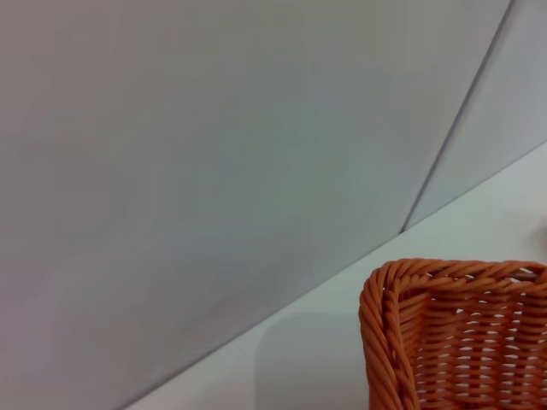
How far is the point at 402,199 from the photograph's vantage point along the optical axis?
1.114 ft

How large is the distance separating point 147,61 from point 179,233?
76 mm

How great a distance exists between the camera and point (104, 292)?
192mm

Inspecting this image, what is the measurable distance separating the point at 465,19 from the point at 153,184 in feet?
0.55

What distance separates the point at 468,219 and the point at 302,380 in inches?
7.86

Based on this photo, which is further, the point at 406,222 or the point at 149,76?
the point at 406,222

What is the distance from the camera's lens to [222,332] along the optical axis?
0.28 m

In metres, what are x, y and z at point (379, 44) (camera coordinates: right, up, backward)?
(0.045, 0.065, -0.210)

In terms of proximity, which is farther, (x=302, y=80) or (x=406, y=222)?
(x=406, y=222)

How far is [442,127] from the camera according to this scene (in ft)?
1.00

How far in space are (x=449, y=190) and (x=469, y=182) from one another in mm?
35

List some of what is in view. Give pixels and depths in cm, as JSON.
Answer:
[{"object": "basket", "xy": [452, 333], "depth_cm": 24.3}, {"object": "grey wall", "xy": [214, 154], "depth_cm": 18.3}]

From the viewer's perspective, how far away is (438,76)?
10.32 inches

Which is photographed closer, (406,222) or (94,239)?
(94,239)

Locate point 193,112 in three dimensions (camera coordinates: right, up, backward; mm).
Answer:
(-23, 30, -164)

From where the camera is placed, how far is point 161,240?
19.4 centimetres

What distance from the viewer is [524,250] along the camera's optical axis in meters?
0.39

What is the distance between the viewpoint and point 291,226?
0.26m
